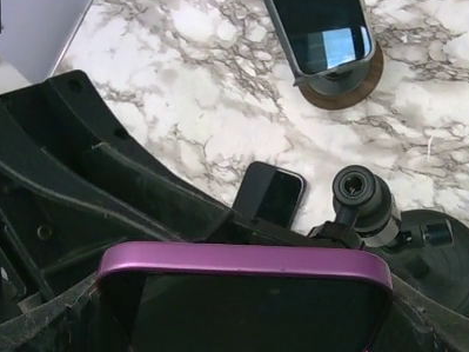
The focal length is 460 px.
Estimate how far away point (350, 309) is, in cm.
11.2
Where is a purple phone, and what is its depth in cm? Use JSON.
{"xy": [252, 334], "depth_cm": 12.4}
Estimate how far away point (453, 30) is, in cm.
45.4
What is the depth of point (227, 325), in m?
0.120
